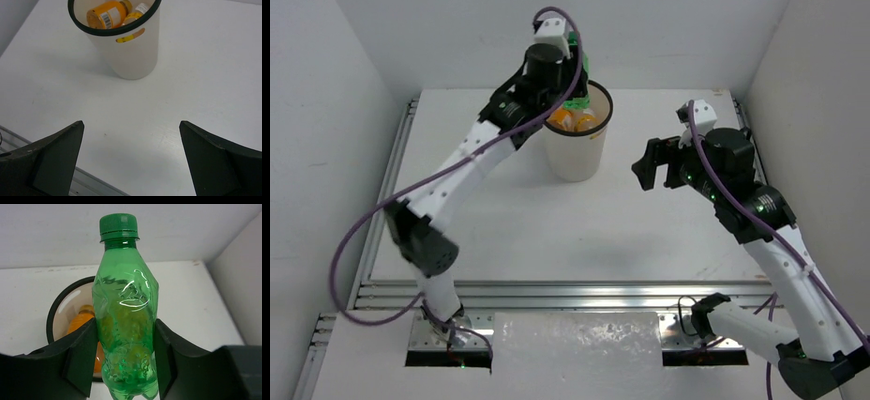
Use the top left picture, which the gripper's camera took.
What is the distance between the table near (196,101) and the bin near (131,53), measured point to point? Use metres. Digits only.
0.239
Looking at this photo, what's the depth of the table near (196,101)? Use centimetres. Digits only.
46.2
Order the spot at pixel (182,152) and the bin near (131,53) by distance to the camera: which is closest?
bin near (131,53)
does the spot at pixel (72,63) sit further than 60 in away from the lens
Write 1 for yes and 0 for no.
0
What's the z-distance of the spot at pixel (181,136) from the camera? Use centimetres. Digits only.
14.3
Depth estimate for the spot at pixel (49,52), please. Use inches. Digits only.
24.2
